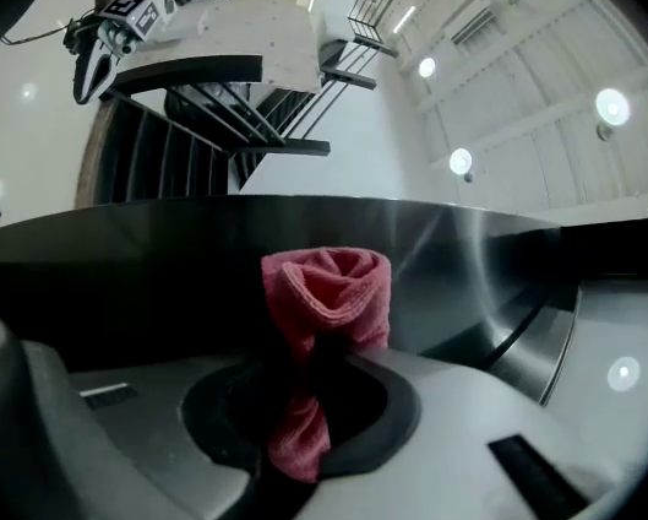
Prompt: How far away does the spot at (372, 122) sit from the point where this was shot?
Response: I'd estimate 341.2 centimetres.

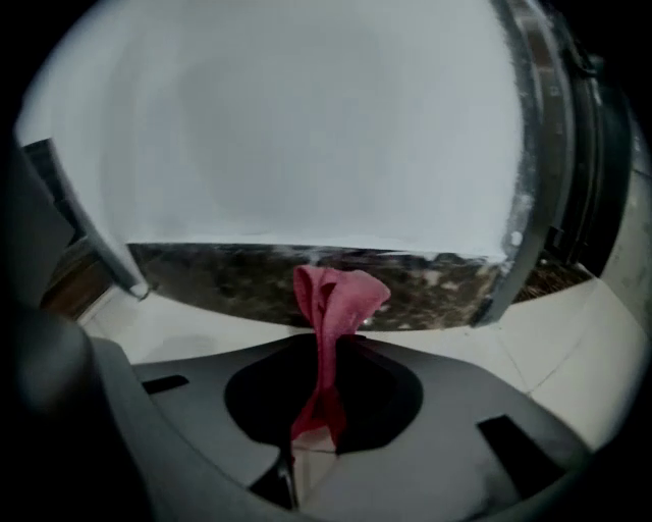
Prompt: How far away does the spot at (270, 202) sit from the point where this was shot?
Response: I'd estimate 12.6 centimetres.

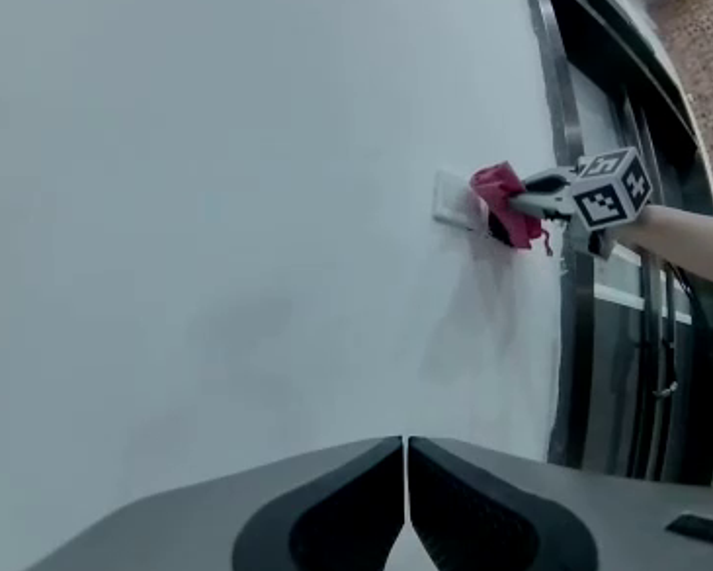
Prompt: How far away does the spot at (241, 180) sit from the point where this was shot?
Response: I'd estimate 34.8 centimetres.

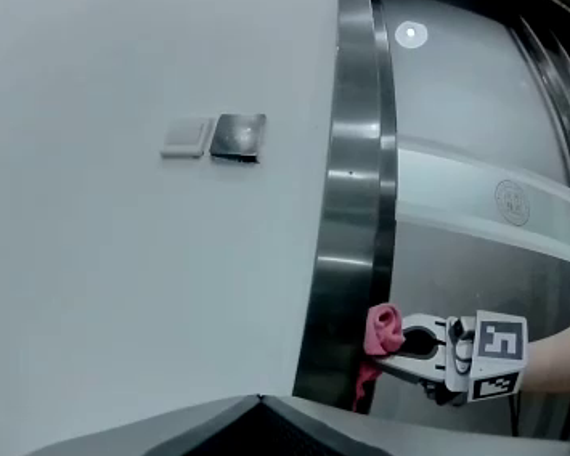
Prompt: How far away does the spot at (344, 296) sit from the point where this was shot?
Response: I'd estimate 29.0 centimetres.

